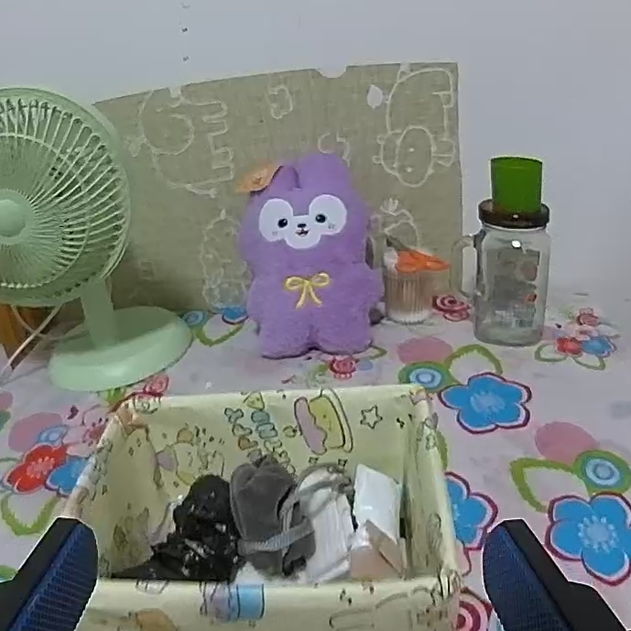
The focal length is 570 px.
Cutting the photo along a vertical line between the green lid and the grey sock roll at 262,509, which half, right or left, would the green lid end up in?
1: right
2: left
1

Which has less clearance from the photo's bottom edge, the cotton-swab cup or the black sock roll at 202,523?
1: the black sock roll
2: the cotton-swab cup
1

To pan the camera from the purple plush toward the green desk fan, which way should it not turn, left or right?
1: right
2: left
1

Which would be the incorrect pick if the instruction was 'take the one on the left in this view', the cotton-swab cup or the black sock roll at 202,523?
1: the black sock roll
2: the cotton-swab cup
2

Suppose we store range-from-camera for the cotton-swab cup and the grey sock roll at 262,509. Which gets the maximum of the two ranges, the grey sock roll at 262,509 or the cotton-swab cup?
1: the grey sock roll
2: the cotton-swab cup
2

If you cropped rows off the bottom of the photo one at a time, which of the black sock roll at 202,523 or the green lid would disappear first?
1: the green lid
2: the black sock roll
2

